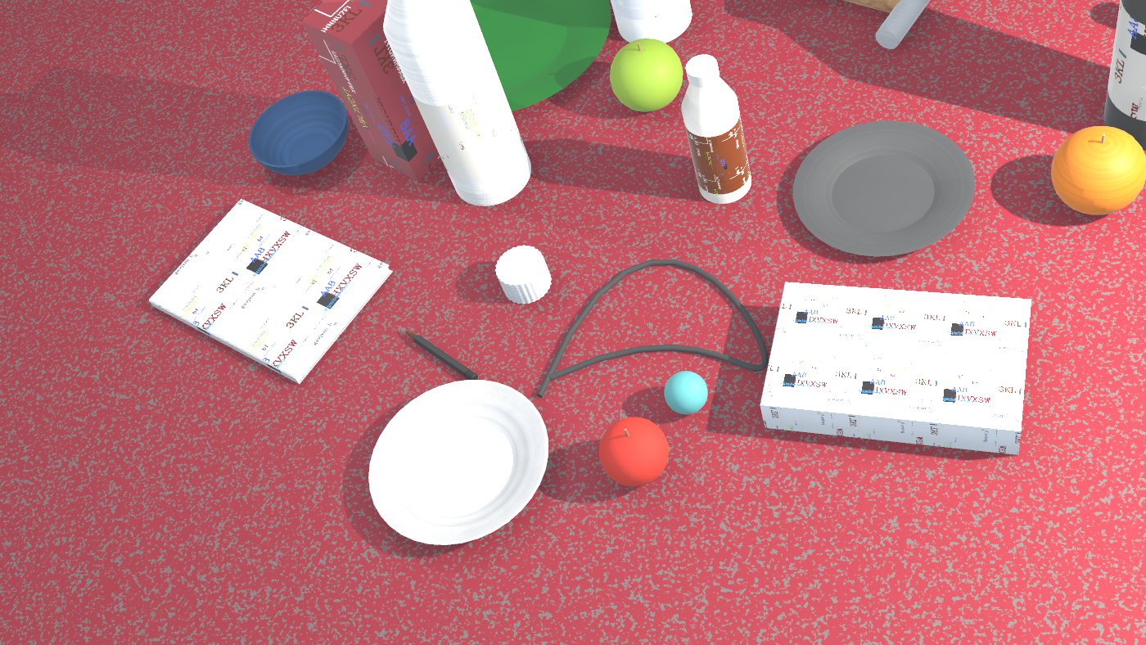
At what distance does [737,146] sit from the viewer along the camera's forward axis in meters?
1.273

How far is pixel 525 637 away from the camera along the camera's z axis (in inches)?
43.45

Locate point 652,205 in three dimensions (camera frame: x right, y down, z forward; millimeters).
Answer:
(83, -122, 1349)

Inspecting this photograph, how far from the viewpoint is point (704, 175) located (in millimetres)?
1303

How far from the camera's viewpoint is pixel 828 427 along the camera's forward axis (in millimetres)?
1138

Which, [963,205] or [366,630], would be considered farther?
[963,205]

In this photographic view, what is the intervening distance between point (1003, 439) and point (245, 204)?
2.828ft

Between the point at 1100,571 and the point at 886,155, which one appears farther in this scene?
the point at 886,155

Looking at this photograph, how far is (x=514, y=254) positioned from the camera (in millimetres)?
1311

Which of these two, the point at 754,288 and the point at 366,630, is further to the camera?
the point at 754,288

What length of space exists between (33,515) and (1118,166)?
1093 millimetres

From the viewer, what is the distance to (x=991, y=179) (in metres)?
1.270

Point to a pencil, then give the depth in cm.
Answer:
(442,356), 128.7 cm

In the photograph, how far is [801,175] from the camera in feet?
4.296

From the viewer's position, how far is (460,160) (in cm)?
134.7

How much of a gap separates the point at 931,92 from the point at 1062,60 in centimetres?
13.5

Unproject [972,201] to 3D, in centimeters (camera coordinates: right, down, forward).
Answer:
(38.3, -11.6, 124.2)

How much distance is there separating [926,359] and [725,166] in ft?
0.957

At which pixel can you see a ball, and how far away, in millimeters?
(686,392), 1165 millimeters
